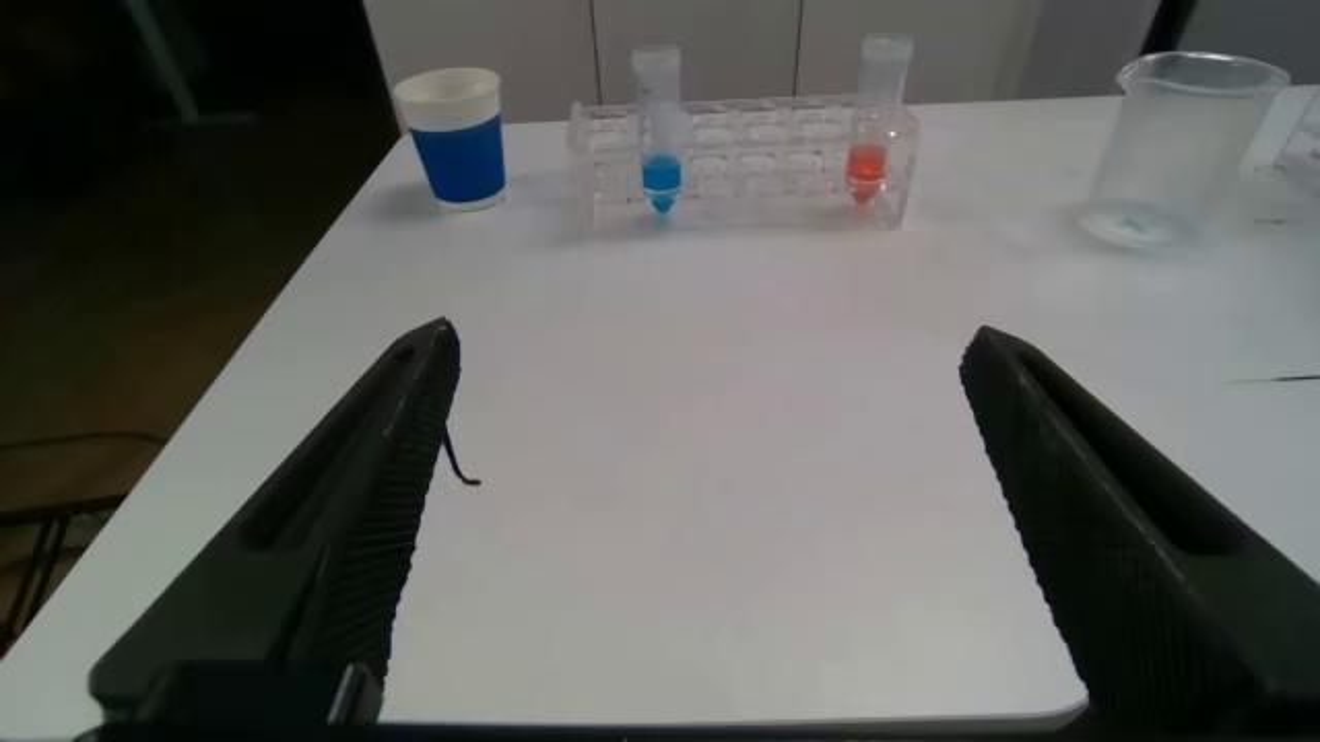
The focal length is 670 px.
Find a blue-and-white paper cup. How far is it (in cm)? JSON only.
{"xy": [446, 99], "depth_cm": 47.0}
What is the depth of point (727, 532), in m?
0.29
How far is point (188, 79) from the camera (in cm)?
305.6
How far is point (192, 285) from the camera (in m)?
1.98
